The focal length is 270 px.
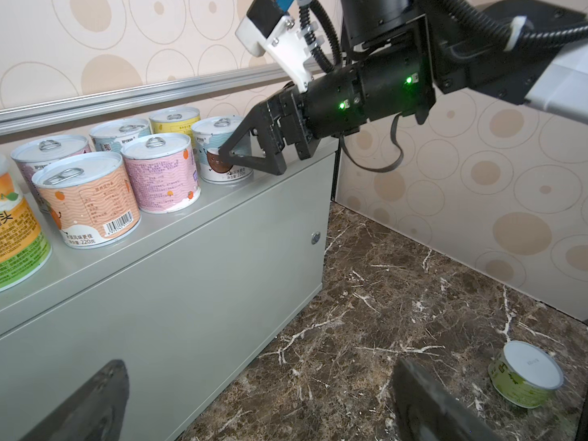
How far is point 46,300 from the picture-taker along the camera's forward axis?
0.648 ft

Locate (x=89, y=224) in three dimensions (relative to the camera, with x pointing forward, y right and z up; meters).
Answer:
(0.222, -0.186, -0.003)

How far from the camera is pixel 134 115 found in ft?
1.64

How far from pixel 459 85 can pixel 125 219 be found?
1.033 feet

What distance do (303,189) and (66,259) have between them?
0.33 m

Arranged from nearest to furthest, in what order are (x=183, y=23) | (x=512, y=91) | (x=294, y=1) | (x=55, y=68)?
(x=512, y=91)
(x=294, y=1)
(x=55, y=68)
(x=183, y=23)

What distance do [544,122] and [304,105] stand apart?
2.005ft

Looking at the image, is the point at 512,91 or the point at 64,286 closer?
the point at 64,286

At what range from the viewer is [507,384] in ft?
1.62

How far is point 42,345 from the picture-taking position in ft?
0.68

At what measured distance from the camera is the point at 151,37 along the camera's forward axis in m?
0.47

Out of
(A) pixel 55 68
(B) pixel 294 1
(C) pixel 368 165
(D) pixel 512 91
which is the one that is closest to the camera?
(D) pixel 512 91

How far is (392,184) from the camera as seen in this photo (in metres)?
0.91

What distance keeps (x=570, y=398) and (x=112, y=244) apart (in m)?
0.73

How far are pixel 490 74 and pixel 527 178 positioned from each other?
22.76 inches

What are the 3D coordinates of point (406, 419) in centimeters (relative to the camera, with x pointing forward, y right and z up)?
(9.1, 3.5, -5.9)

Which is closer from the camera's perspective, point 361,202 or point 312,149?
point 312,149

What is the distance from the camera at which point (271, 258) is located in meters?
0.45

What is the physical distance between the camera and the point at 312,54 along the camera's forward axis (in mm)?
281

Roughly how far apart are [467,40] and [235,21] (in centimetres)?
51.8

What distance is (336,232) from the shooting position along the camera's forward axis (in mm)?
862

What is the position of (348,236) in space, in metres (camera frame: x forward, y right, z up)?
(0.849, 0.159, -0.047)

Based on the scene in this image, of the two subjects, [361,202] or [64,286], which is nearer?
[64,286]
